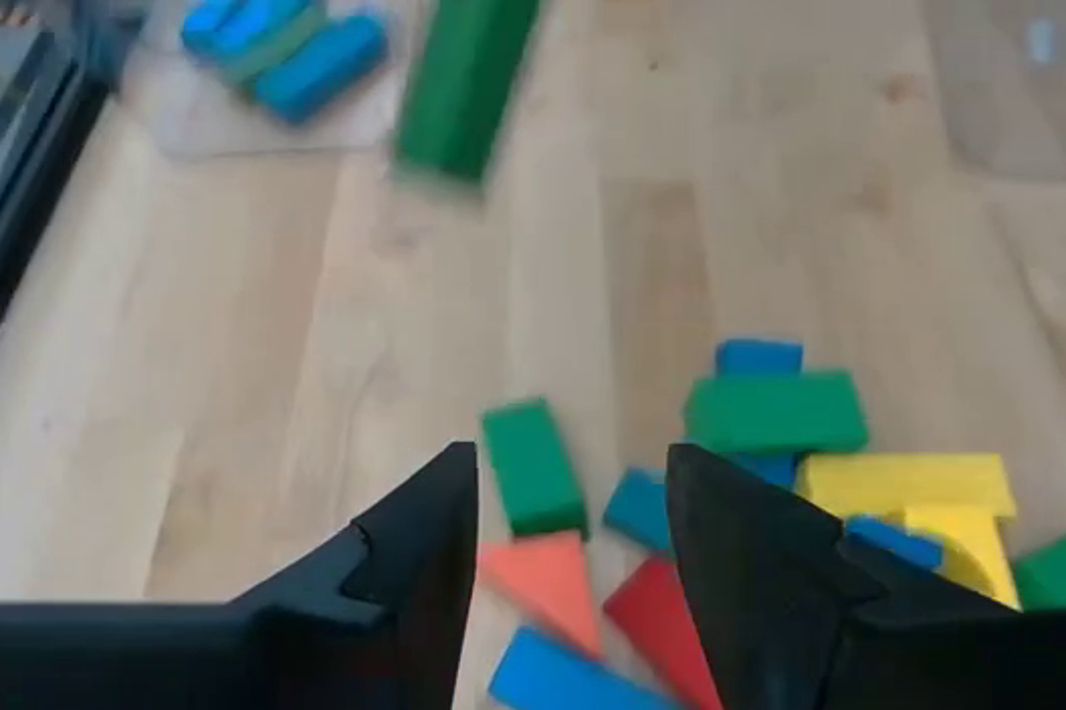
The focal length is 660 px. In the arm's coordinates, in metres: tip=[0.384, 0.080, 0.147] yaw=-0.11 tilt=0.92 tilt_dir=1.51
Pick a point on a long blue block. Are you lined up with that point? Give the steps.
Long blue block: at (554, 684)
Going straight down, the gripper lands at: (569, 628)
Error right in the image ≈ -0.005 m
Error up in the image ≈ -0.016 m
Image right, in the arm's axes = (cos(yaw), sin(yaw)) = (cos(-0.11), sin(-0.11)) = (0.994, -0.110)
Image up, in the arm's axes = (-sin(yaw), cos(yaw)) = (0.110, 0.994)
Move = error right × image right + error up × image up = -0.005 × (0.994, -0.110) + (-0.016) × (0.110, 0.994) = (-0.007, -0.015) m
Goal = tip + move = (0.384, 0.080) + (-0.007, -0.015) = (0.377, 0.065) m
Distance to move = √((-0.007)² + (-0.015)²) = 0.017 m
Lined up (within 0.02 m)? 0.017 < 0.02, so yes
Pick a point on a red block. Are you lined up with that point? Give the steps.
Red block: at (649, 612)
Going straight down, the gripper lands at: (569, 628)
Error right in the image ≈ 0.028 m
Error up in the image ≈ 0.008 m
Image right, in the arm's axes = (cos(yaw), sin(yaw)) = (cos(-0.11), sin(-0.11)) = (0.994, -0.110)
Image up, in the arm's axes = (-sin(yaw), cos(yaw)) = (0.110, 0.994)
Move = error right × image right + error up × image up = 0.028 × (0.994, -0.110) + 0.008 × (0.110, 0.994) = (0.029, 0.005) m
Goal = tip + move = (0.384, 0.080) + (0.029, 0.005) = (0.413, 0.085) m
Distance to move = √(0.029² + 0.005²) = 0.029 m
Lined up (within 0.02 m)? 0.029 ≥ 0.02, so no
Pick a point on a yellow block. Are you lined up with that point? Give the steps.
Yellow block: at (850, 483)
Going straight down, the gripper lands at: (569, 628)
Error right in the image ≈ 0.106 m
Error up in the image ≈ 0.050 m
Image right, in the arm's axes = (cos(yaw), sin(yaw)) = (cos(-0.11), sin(-0.11)) = (0.994, -0.110)
Image up, in the arm's axes = (-sin(yaw), cos(yaw)) = (0.110, 0.994)
Move = error right × image right + error up × image up = 0.106 × (0.994, -0.110) + 0.050 × (0.110, 0.994) = (0.111, 0.038) m
Goal = tip + move = (0.384, 0.080) + (0.111, 0.038) = (0.495, 0.118) m
Distance to move = √(0.111² + 0.038²) = 0.117 m
Lined up (within 0.02 m)? 0.117 ≥ 0.02, so no
